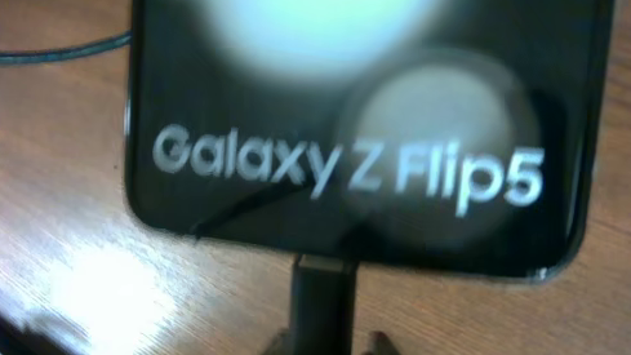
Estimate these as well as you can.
Tell me the distance from the viewpoint to pixel (226,88).
A: 120 mm
B: 62 mm
C: 17 mm
D: 32 mm

B: 62 mm

What's the distance from my viewpoint to pixel (226,181)?
A: 62 mm
B: 125 mm

A: 62 mm

Looking at this photo, what's the depth of pixel (319,311)?
A: 73 mm
B: 124 mm

A: 73 mm

I want to know how far pixel (604,172) is from the camera.
A: 231 mm
B: 361 mm

A: 231 mm

